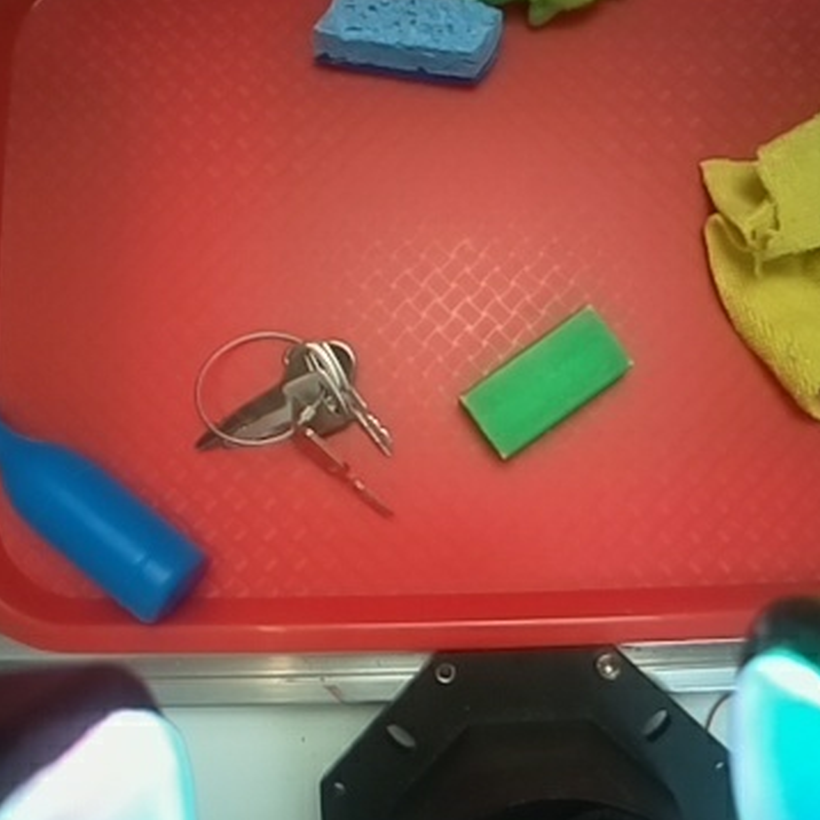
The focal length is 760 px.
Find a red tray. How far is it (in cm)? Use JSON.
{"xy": [166, 184], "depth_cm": 29.7}
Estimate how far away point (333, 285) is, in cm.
29.5
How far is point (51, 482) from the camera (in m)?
0.266
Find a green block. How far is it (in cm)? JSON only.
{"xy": [546, 379], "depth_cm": 27.8}
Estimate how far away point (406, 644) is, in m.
0.272
